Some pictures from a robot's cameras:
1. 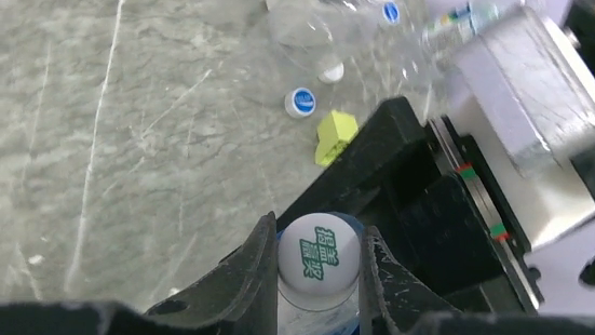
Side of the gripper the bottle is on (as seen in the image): right
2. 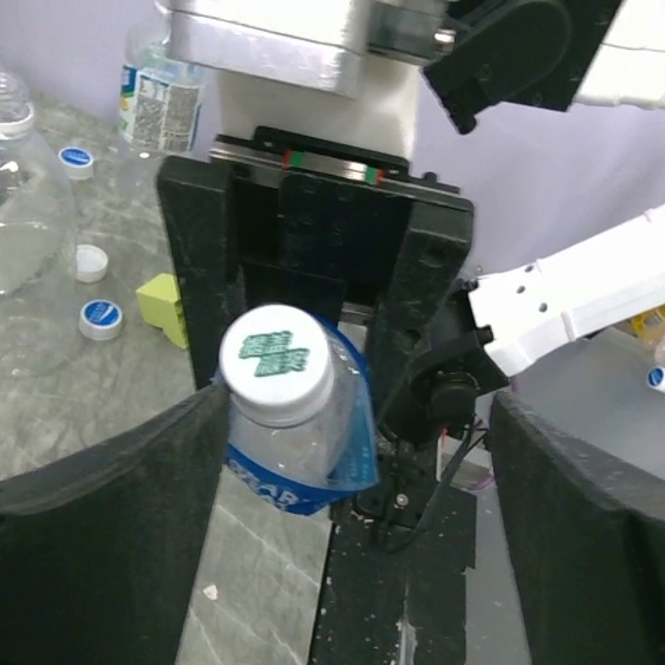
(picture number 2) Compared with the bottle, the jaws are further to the right in the image.
